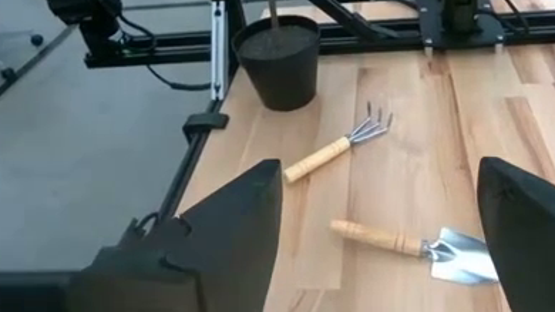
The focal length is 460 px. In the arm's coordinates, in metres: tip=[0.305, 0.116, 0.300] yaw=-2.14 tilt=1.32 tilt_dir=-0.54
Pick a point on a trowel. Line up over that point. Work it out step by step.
Trowel: pixel (458, 252)
Where the gripper would land: below the image
Gap right in the image ≈ 0.067 m
Gap up in the image ≈ 0.194 m
Image right, in the arm's axes = (cos(yaw), sin(yaw)) = (cos(-2.14), sin(-2.14)) = (-0.539, -0.842)
Image up, in the arm's axes = (-sin(yaw), cos(yaw)) = (0.842, -0.539)
Move = gap right × image right + gap up × image up = 0.067 × (-0.539, -0.842) + 0.194 × (0.842, -0.539) = (0.127, -0.161) m
Goal = tip + move = (0.305, 0.116) + (0.127, -0.161) = (0.432, -0.045) m
Length of the move = √(0.127² + (-0.161)²) = 0.205 m
Lined up before the move (within 0.02 m)? 0.205 ≥ 0.02, so no
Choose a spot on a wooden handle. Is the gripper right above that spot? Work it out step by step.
Wooden handle: pixel (394, 242)
Where the gripper would land: below the image
Gap right in the image ≈ 0.008 m
Gap up in the image ≈ 0.205 m
Image right, in the arm's axes = (cos(yaw), sin(yaw)) = (cos(-2.14), sin(-2.14)) = (-0.539, -0.842)
Image up, in the arm's axes = (-sin(yaw), cos(yaw)) = (0.842, -0.539)
Move = gap right × image right + gap up × image up = 0.008 × (-0.539, -0.842) + 0.205 × (0.842, -0.539) = (0.168, -0.117) m
Goal = tip + move = (0.305, 0.116) + (0.168, -0.117) = (0.473, -0.001) m
Length of the move = √(0.168² + (-0.117)²) = 0.205 m
Lined up (within 0.02 m)? 0.205 ≥ 0.02, so no
